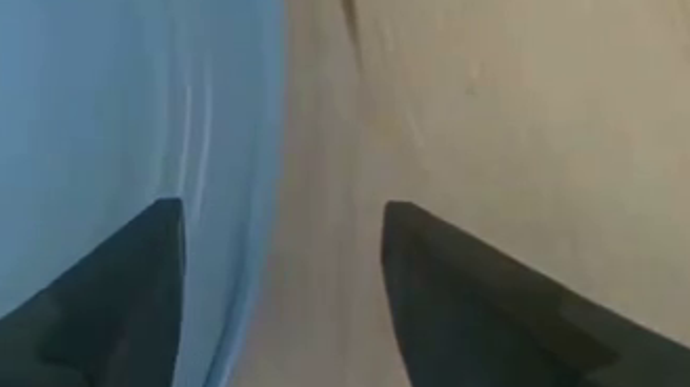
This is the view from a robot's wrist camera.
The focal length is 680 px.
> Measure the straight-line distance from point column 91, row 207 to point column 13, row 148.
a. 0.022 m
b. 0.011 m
a.
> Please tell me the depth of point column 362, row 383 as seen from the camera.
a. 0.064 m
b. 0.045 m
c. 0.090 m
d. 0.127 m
d.
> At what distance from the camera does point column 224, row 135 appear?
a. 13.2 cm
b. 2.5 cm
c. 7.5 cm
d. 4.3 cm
a.
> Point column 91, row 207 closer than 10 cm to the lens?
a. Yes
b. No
b.
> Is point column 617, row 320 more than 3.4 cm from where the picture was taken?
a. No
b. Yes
b.
